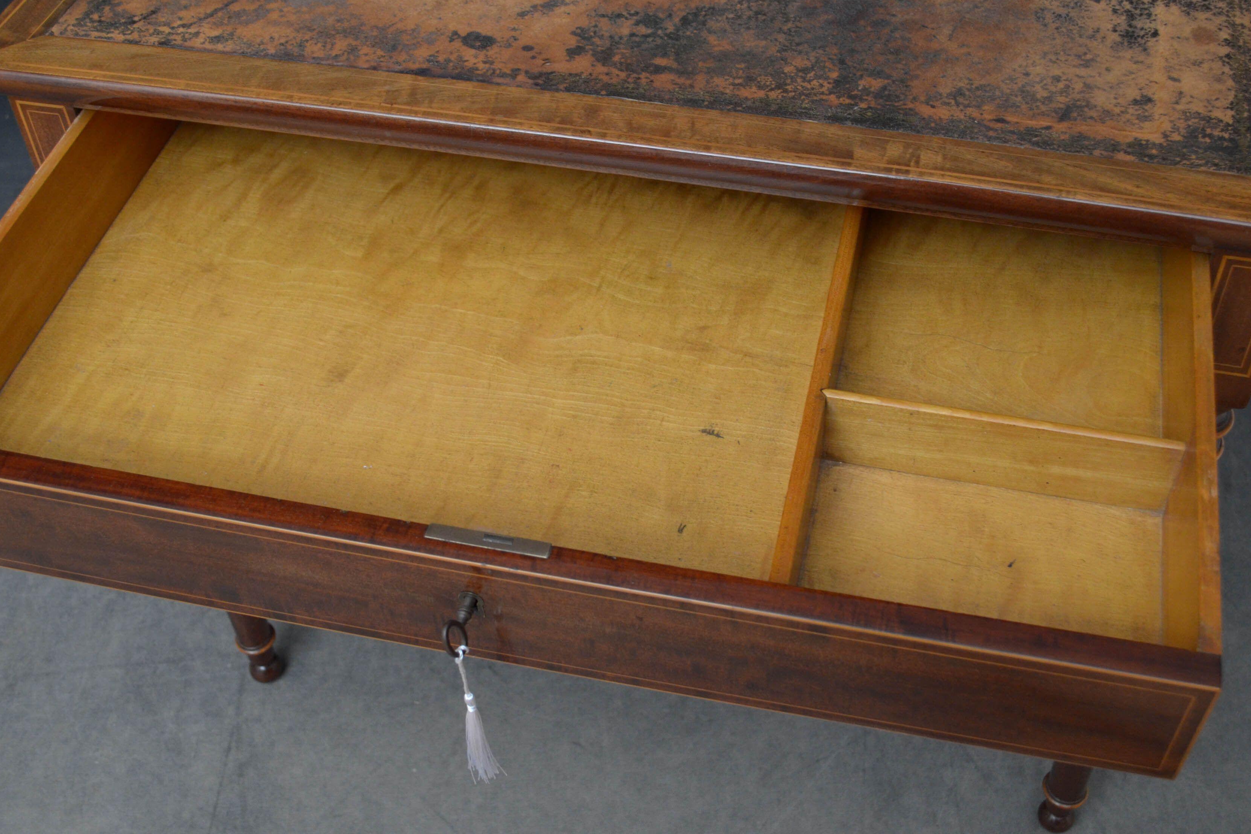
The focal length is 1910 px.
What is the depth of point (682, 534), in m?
1.123
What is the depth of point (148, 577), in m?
1.139
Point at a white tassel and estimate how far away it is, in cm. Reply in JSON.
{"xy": [475, 731], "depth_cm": 113.6}
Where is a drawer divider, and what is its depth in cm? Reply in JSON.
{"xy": [816, 406], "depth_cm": 113.5}
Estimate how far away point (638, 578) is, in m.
1.032
